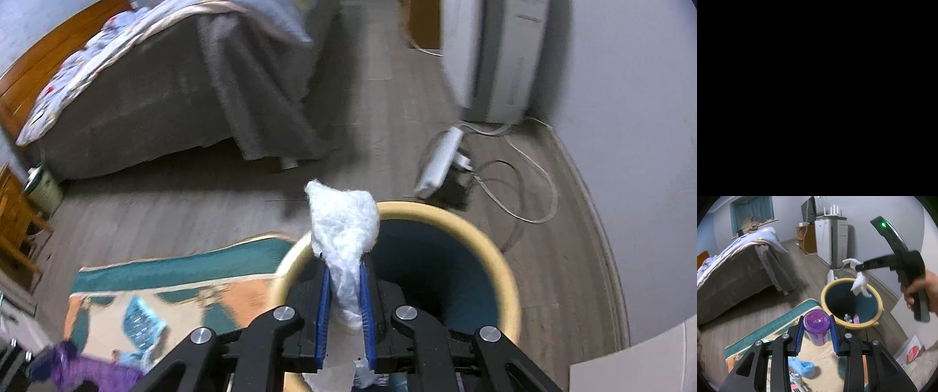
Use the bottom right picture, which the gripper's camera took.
pixel 794,234 depth from viewpoint - 2479 mm.
pixel 880,273 vs the blue sock @ 802,367 closest - The blue sock @ 802,367.
proximity winner the purple plastic bottle @ 817,324 vs the patterned rug @ 769,328 - The purple plastic bottle.
farther object (the white appliance @ 831,242 | pixel 862,269) - The white appliance @ 831,242.
the yellow-rimmed bin @ 847,326 z-depth - 267 mm.
distance from camera to the wooden cabinet @ 805,236 - 1231 mm.
pixel 845,253 range from camera - 957 mm.
depth at pixel 744,342 - 246 mm.
